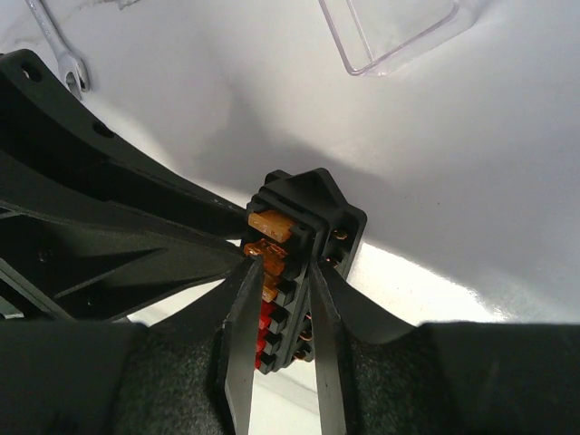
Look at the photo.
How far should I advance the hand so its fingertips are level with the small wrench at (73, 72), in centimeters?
About 16.6 centimeters.
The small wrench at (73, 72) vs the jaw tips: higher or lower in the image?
Higher.
